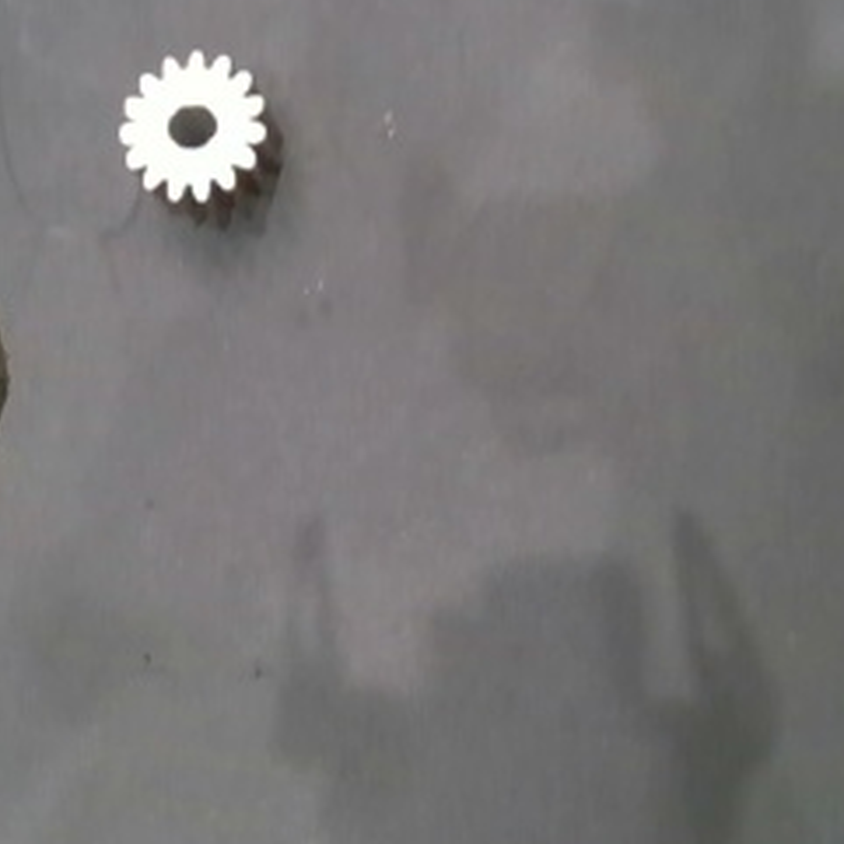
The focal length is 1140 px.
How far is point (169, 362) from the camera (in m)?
0.337
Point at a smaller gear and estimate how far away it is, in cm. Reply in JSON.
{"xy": [194, 131], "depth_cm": 32.6}
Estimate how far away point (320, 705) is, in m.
0.318
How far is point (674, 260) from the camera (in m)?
0.317
